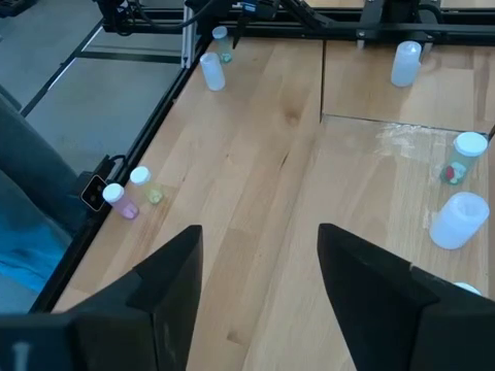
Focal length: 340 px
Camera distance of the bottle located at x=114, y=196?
about 44.2 centimeters
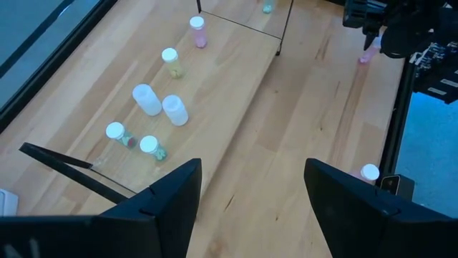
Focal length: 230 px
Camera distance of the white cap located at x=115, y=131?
about 35.8 centimeters
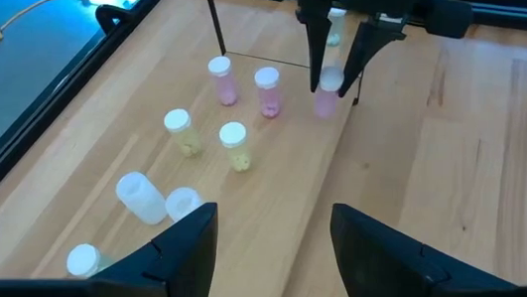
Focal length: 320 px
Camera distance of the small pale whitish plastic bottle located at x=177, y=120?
about 33.7 centimeters
